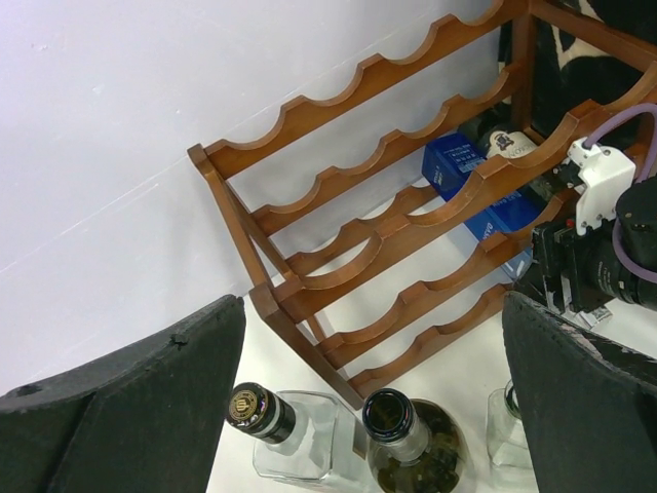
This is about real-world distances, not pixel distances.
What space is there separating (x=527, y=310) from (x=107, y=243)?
52.5 cm

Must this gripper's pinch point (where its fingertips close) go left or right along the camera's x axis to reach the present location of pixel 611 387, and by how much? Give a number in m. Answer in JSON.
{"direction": "right", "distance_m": 0.036}

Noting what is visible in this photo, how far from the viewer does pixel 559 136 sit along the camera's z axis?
1.164ft

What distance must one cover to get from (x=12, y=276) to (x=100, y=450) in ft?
1.745

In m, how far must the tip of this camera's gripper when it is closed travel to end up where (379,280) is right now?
0.478

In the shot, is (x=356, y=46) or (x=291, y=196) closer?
(x=356, y=46)

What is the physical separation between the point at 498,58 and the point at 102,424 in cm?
69.3

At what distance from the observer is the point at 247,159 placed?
0.480m

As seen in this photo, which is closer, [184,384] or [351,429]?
[184,384]

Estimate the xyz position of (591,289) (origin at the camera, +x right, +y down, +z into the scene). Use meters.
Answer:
(0.252, 0.041, 0.397)

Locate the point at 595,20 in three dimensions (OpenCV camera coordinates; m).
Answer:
(0.270, -0.229, 0.417)

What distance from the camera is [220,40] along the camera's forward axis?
0.456 m

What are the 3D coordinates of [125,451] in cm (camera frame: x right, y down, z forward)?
(-3.6, 3.6, 8.2)

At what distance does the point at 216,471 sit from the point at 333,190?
1.202 feet

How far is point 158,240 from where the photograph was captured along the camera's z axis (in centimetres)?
57.2

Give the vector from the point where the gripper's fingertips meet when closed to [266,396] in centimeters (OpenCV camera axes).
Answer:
(-5.3, 7.4, 13.1)

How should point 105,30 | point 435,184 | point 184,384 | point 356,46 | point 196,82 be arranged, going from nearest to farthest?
point 184,384, point 105,30, point 196,82, point 356,46, point 435,184

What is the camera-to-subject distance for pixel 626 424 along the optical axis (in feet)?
0.227

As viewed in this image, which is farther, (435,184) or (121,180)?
(435,184)

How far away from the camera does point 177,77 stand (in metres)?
0.460

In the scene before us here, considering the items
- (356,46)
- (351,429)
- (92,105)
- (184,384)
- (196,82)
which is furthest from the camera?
(356,46)

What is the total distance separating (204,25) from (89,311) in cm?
37.8

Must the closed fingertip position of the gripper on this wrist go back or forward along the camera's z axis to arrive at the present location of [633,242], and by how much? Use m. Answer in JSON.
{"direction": "forward", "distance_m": 0.159}

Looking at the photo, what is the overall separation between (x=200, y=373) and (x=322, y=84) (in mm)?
482

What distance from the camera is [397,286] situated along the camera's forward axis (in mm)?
607

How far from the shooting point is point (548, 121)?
588mm

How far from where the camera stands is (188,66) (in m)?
0.458
